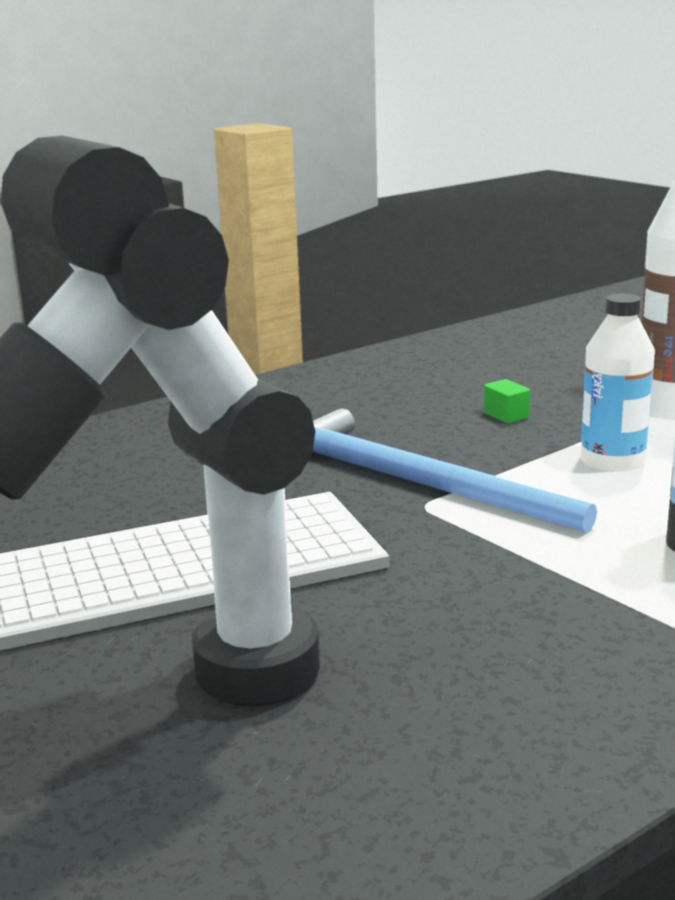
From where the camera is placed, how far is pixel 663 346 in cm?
114.7

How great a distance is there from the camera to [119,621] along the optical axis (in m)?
0.83

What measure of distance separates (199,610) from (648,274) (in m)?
0.59

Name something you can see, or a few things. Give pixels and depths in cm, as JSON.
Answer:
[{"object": "bottle", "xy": [617, 389], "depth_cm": 102.5}, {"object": "hammer", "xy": [448, 475], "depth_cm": 100.9}]

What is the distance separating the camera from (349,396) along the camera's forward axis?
1.27 metres

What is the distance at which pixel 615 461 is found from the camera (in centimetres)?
105.2

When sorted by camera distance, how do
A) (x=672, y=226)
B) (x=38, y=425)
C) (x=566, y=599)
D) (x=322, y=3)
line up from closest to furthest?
(x=38, y=425), (x=566, y=599), (x=672, y=226), (x=322, y=3)

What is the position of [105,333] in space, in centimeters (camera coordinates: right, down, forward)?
(-12.1, -6.1, 59.6)

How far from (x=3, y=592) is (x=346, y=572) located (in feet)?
0.85

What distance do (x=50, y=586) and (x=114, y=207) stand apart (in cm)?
38.1

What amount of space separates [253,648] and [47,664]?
0.518 feet

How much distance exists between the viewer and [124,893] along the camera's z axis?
587mm

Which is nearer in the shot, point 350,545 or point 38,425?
point 38,425

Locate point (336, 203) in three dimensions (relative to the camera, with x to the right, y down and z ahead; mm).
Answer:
(-7, -1252, 5779)

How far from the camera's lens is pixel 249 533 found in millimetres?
703

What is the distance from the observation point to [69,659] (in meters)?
0.79

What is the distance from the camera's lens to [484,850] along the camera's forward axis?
60.7 cm

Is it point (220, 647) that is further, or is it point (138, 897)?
point (220, 647)
